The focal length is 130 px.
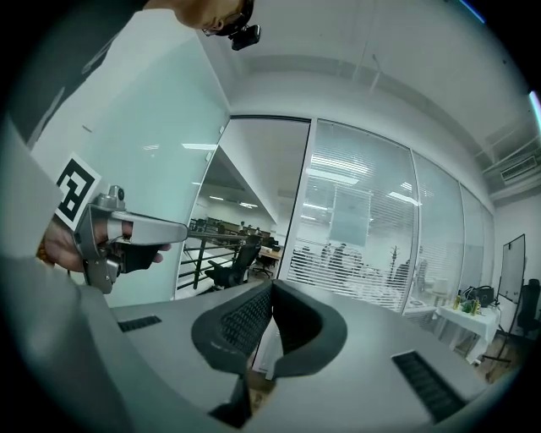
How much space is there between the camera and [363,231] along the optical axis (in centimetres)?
82.7

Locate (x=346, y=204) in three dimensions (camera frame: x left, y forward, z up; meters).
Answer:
(-0.556, 0.877, 0.102)

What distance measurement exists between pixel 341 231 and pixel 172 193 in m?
1.302

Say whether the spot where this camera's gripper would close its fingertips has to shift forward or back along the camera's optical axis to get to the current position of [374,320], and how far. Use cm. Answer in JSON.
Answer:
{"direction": "back", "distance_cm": 6.0}

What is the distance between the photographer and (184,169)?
2.917 feet

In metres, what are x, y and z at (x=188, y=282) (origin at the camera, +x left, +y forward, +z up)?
(1.238, 1.601, -0.960)

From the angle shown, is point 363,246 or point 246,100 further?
point 246,100

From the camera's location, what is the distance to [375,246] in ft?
2.600

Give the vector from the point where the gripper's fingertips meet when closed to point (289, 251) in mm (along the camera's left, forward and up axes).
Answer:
(-128, 750, -179)

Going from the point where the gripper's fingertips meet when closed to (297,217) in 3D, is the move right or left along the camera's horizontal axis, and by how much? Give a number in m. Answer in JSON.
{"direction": "right", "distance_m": 0.184}

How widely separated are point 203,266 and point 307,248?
177.1 centimetres

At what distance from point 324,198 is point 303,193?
0.159 metres

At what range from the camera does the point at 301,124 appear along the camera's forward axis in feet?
3.569

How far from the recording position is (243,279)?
1678 millimetres

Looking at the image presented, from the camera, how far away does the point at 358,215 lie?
33.47 inches

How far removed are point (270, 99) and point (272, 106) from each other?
141mm

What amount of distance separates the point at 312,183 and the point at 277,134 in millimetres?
897

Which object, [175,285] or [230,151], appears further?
[230,151]

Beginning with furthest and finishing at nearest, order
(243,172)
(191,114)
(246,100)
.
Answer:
(243,172) → (246,100) → (191,114)

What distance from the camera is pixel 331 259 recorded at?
2.744 feet

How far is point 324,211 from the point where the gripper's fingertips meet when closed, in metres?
0.883

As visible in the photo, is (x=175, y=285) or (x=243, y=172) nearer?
(x=175, y=285)

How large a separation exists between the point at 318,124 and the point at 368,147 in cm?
50.5

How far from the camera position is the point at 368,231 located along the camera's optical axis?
2.693 feet

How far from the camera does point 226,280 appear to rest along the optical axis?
158.0 centimetres

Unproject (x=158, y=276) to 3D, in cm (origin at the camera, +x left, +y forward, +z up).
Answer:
(94.8, 80.8, -48.8)

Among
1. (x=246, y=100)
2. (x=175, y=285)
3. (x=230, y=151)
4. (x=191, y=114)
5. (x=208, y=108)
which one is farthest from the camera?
(x=230, y=151)
